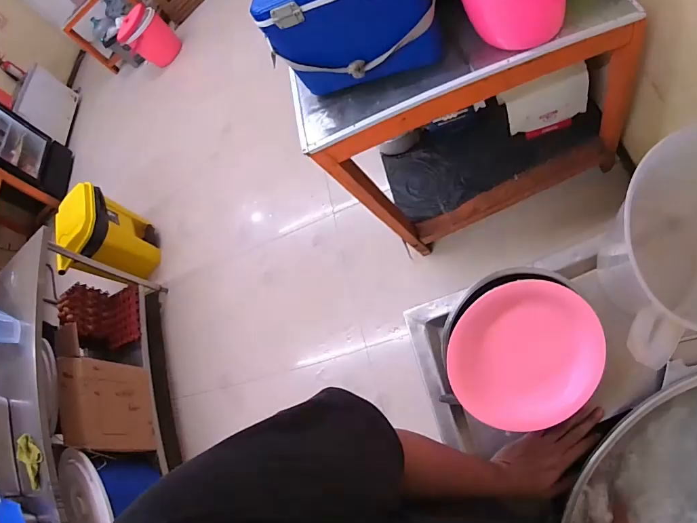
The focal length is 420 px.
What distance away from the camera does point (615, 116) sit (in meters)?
0.99

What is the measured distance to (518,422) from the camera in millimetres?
472

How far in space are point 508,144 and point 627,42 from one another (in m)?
0.72

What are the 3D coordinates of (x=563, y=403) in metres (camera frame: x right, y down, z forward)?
(0.260, 0.190, 0.458)

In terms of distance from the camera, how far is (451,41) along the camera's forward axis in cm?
79.3

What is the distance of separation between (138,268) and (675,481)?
2380 millimetres

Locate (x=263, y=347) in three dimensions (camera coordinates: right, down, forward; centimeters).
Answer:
(-39.2, 38.7, 183.8)

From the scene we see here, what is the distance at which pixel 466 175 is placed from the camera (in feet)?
4.87

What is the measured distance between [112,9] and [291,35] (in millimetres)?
5192

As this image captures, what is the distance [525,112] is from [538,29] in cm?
60.4

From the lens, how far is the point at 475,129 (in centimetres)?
144.6

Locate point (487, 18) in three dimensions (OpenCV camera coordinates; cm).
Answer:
(24.4, -45.1, 65.2)

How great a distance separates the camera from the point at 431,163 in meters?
1.51

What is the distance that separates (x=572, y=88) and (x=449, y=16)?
0.58 meters

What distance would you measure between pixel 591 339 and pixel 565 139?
115.8cm

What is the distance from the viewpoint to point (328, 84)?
0.83m

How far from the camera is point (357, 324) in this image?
1.66 m

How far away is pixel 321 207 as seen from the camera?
6.296 ft
